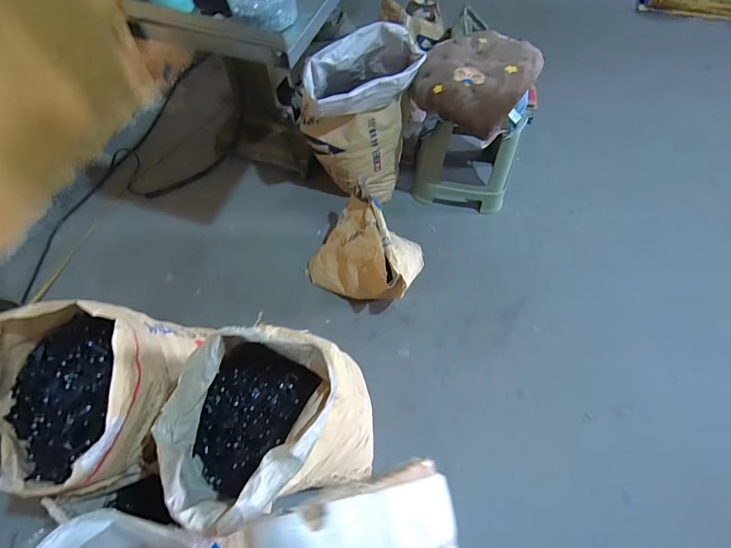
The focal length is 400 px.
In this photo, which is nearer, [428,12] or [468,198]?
[468,198]

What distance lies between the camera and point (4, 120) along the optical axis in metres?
1.486

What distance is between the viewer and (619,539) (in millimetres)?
1159

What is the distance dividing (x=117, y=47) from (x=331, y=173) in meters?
1.098

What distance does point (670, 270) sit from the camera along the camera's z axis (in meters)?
1.627

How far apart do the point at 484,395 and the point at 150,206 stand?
1.520 meters

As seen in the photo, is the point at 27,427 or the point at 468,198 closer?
the point at 27,427

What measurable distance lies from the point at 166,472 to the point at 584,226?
5.740ft

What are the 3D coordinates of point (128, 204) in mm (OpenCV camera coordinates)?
(-1000, -294, 1686)

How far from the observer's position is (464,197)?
64.52 inches

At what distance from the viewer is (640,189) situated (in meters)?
1.813

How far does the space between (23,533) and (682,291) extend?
2392mm

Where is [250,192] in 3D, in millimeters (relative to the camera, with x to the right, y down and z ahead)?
(-505, -358, 1748)

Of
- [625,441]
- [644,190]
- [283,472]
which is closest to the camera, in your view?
[283,472]

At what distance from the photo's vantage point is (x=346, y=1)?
7.626 ft

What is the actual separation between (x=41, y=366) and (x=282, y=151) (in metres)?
1.162

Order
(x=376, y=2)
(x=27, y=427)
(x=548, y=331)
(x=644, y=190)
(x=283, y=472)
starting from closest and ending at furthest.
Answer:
(x=283, y=472) → (x=27, y=427) → (x=548, y=331) → (x=644, y=190) → (x=376, y=2)

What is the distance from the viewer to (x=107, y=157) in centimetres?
183.4

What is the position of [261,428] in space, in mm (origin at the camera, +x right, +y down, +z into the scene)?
(-207, 308, 798)

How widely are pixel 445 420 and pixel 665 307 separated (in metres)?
1.044

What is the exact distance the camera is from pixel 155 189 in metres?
1.716

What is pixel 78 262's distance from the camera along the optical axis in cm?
157.7

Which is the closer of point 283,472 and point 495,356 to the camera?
point 283,472
